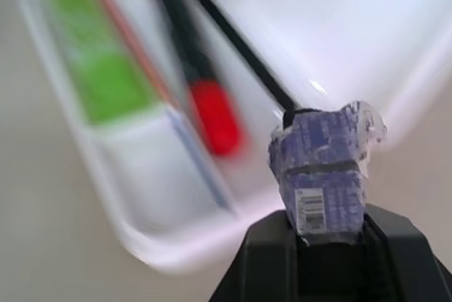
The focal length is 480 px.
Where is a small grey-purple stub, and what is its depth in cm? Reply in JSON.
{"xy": [323, 171], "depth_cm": 8.5}
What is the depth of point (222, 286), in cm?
7.1
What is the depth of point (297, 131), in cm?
8.7
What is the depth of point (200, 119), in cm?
21.0
